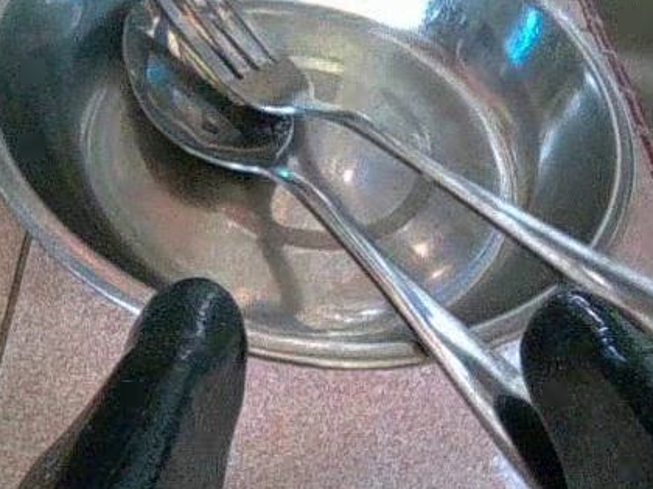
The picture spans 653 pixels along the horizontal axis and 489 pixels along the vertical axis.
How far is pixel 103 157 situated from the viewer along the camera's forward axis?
0.166 metres

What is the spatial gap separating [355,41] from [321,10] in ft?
0.050

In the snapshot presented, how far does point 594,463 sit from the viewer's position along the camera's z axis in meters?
0.079

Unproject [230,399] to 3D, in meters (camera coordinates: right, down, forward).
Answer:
(-0.014, 0.023, 0.090)

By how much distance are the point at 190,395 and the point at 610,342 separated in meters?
0.054

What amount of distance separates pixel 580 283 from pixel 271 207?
0.081 meters

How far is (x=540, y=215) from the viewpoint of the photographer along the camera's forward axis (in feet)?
0.578

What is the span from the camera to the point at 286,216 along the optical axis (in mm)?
170

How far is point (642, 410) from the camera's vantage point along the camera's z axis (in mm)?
69

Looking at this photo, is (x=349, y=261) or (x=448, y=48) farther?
(x=448, y=48)

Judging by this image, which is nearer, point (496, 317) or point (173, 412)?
point (173, 412)

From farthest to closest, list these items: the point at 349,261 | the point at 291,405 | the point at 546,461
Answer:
the point at 349,261 → the point at 291,405 → the point at 546,461

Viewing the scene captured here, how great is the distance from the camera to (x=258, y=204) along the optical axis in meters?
0.170

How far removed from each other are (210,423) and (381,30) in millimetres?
165

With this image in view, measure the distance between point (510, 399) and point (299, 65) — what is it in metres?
0.130

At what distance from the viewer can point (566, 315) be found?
0.091 meters

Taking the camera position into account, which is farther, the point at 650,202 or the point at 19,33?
the point at 650,202

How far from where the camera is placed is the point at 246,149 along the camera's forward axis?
0.169m

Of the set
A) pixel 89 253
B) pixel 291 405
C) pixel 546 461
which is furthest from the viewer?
pixel 291 405

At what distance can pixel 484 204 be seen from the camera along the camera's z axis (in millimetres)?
144

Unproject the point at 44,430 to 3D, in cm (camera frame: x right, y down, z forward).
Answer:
(-6.0, 4.0, 13.2)

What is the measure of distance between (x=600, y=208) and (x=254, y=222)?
0.296ft

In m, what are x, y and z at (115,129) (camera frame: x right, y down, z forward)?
(-0.056, -0.031, 0.171)
